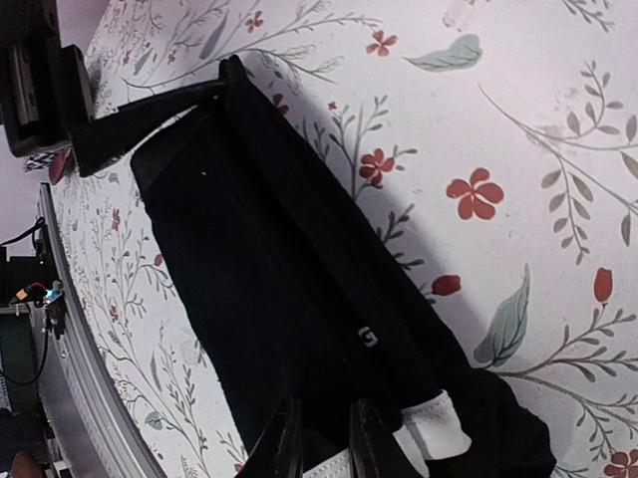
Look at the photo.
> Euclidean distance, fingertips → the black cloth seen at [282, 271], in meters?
0.048
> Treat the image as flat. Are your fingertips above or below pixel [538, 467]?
above
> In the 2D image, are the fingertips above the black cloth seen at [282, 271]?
no
